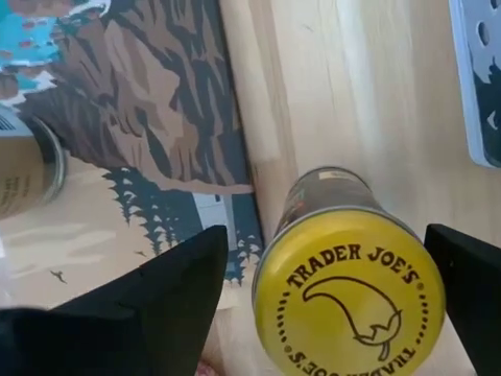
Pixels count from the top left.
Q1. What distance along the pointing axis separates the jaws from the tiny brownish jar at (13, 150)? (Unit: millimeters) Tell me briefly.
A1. Approx. 57 millimeters.

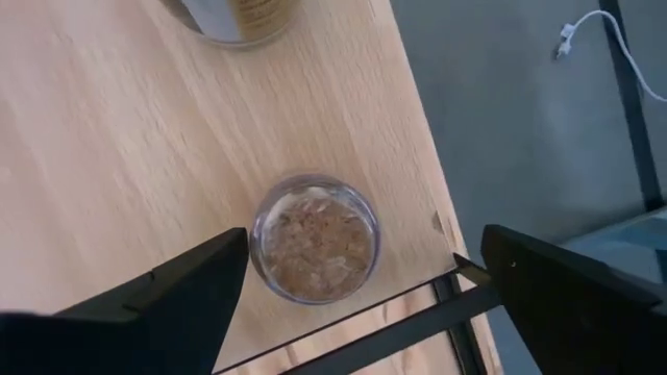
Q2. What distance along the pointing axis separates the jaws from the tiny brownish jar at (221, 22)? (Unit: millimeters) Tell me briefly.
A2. Approx. 22 millimeters.

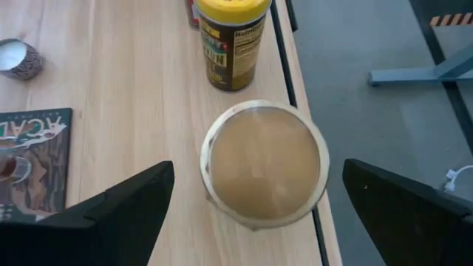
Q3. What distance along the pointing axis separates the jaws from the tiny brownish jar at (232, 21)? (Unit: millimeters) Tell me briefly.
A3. Approx. 70 millimeters.

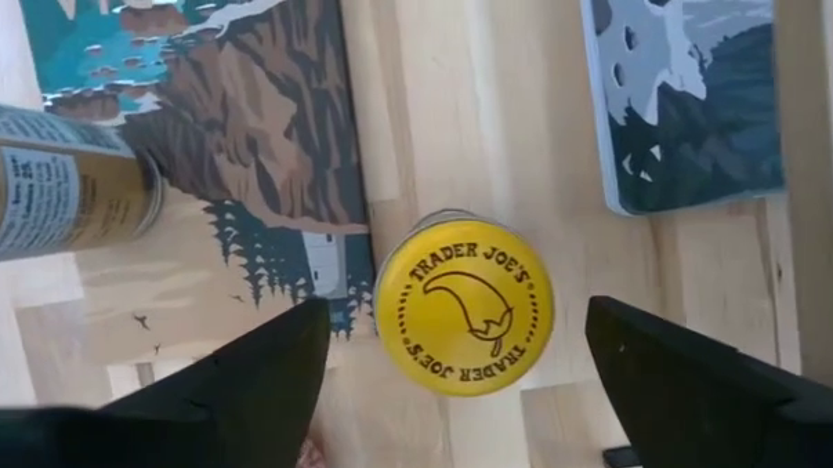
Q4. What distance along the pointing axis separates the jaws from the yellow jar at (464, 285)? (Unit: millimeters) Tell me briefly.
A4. Approx. 15 millimeters.

